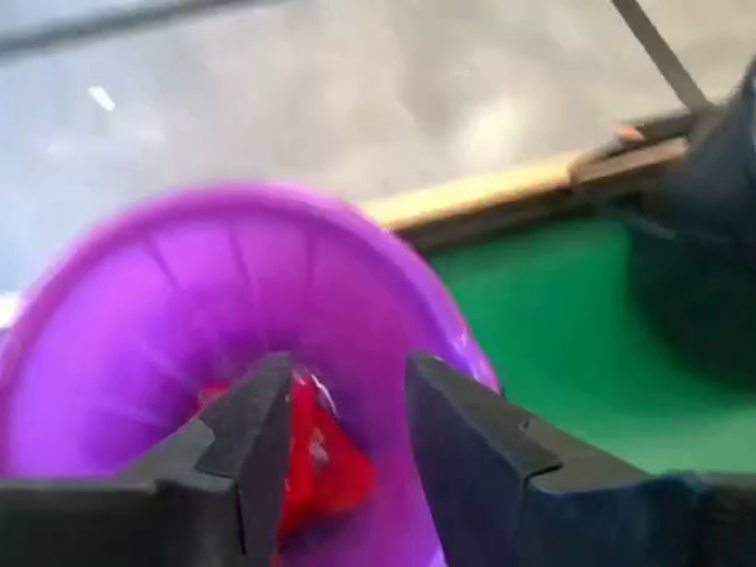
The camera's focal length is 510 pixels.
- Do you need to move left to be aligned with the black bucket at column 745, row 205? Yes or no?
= no
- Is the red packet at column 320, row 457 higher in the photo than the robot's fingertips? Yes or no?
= no
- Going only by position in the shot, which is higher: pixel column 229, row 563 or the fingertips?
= the fingertips
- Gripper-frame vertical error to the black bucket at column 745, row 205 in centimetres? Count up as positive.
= 1.8
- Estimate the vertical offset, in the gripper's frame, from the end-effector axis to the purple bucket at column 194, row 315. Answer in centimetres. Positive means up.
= -4.1
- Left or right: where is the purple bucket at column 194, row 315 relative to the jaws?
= left
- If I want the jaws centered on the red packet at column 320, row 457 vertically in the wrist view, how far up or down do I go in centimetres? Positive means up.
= -10.3
